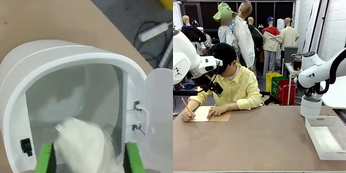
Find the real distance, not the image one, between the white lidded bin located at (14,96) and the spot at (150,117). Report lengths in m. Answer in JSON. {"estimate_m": 0.111}
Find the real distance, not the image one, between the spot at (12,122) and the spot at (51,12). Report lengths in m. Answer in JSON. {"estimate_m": 0.169}
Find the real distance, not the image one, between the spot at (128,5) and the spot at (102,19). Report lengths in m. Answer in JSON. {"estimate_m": 1.101}
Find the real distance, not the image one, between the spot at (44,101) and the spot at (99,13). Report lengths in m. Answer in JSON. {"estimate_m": 0.144}
